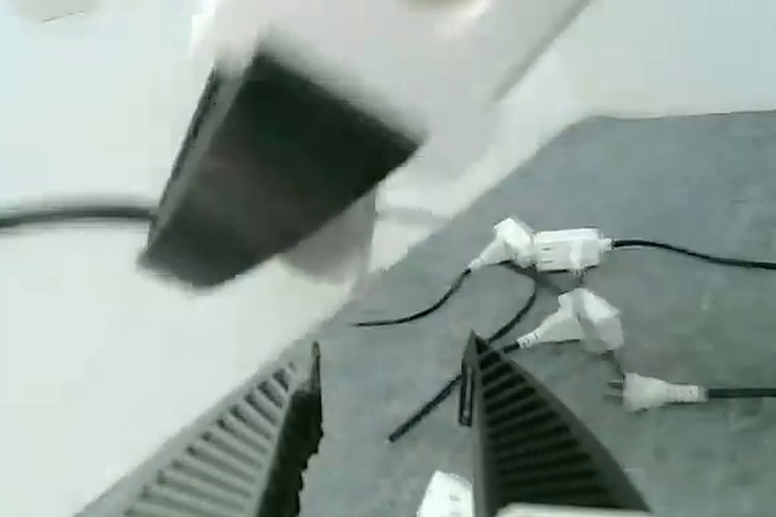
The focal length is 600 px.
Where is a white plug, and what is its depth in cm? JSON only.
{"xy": [584, 317], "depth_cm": 41.4}
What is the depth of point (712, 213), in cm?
51.1
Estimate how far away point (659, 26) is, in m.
0.702
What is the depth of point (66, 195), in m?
0.458
